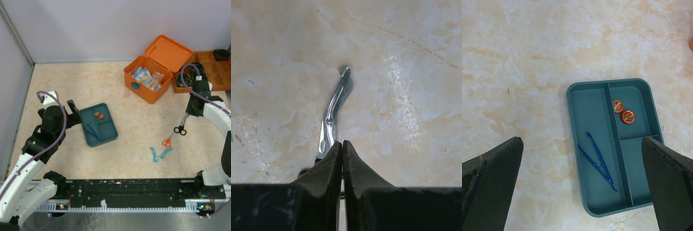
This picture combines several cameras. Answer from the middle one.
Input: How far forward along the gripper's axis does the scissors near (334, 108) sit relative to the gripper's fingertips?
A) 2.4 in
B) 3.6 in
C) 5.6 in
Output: A) 2.4 in
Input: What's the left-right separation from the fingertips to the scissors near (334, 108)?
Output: Left: 0.4 in.
